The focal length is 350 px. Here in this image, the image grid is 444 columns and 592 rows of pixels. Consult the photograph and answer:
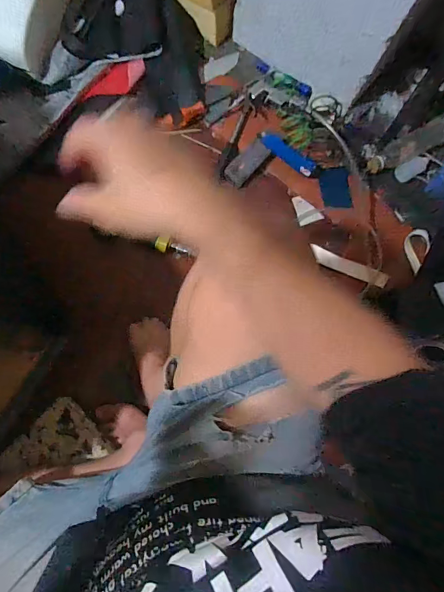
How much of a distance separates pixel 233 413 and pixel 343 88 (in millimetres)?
702

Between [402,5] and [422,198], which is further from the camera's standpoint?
[422,198]

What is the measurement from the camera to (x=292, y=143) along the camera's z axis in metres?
0.769

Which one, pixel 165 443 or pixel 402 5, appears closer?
pixel 165 443

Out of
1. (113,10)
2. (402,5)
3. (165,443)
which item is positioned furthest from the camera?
(113,10)

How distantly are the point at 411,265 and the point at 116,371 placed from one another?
25.34 inches

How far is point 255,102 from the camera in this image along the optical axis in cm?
76.3

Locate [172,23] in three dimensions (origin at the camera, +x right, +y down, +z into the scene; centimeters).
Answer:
(-11.7, -56.2, 77.6)

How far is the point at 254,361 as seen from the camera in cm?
35.9

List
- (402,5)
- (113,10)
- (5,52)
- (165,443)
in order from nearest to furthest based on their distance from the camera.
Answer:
(165,443)
(402,5)
(5,52)
(113,10)

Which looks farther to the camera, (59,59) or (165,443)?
(59,59)

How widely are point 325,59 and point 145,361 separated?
0.686 meters

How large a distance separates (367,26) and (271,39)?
20.3cm

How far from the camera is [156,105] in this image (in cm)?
76.8

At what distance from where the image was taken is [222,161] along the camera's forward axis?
76.2cm

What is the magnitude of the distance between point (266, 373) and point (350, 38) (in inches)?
25.75

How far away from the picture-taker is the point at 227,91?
783 millimetres

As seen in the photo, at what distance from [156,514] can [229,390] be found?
14.4 centimetres

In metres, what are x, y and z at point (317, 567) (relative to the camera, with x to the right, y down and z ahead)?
(0.055, 0.165, 0.205)

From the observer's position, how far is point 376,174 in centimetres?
80.1

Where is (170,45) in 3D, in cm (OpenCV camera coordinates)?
(-12.1, -51.8, 77.2)

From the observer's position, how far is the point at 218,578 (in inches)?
9.06

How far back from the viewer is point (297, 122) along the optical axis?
762 millimetres
